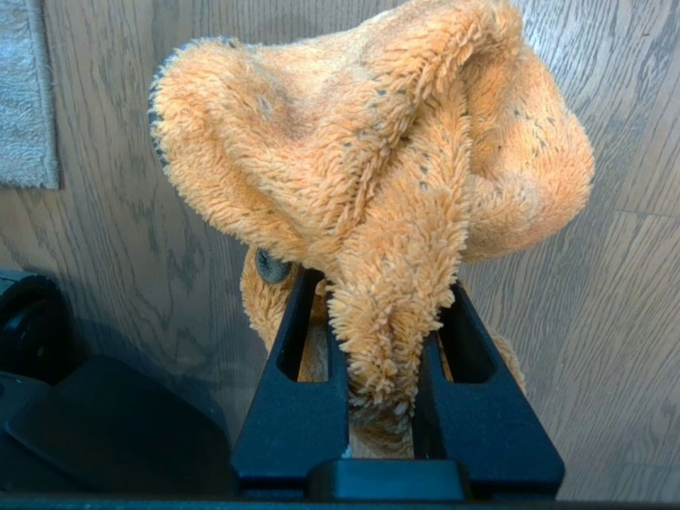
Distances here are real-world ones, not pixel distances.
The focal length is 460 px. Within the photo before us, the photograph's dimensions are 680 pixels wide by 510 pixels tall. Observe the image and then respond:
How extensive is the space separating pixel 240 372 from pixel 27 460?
233 mm

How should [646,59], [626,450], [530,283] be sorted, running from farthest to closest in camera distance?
1. [626,450]
2. [530,283]
3. [646,59]

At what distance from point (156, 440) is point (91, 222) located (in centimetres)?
22.0

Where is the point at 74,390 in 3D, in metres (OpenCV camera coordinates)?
(-0.231, 0.118, 0.390)

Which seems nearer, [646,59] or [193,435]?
[646,59]

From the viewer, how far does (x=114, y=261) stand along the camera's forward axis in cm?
46.2

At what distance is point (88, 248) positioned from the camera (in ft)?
1.506

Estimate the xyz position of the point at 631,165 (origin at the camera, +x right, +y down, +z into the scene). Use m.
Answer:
(0.246, -0.076, 0.385)

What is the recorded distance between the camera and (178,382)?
1.714 feet

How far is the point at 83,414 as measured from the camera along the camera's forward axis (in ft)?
1.165

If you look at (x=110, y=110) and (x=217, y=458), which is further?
(x=217, y=458)

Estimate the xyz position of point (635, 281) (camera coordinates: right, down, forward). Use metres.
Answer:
(0.284, 0.026, 0.437)

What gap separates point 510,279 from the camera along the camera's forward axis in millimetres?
436

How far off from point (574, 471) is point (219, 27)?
0.630 metres

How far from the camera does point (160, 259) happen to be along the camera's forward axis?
0.457m

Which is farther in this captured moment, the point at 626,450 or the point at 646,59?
the point at 626,450

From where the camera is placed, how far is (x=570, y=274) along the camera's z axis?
1.416 feet

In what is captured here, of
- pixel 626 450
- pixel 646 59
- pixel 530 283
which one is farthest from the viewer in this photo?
pixel 626 450

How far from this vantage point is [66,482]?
30.7 centimetres

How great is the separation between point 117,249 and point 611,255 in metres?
0.478

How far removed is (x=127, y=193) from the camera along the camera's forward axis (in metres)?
0.430

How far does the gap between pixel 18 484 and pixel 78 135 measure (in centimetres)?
28.6

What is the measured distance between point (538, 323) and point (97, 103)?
46.3 centimetres
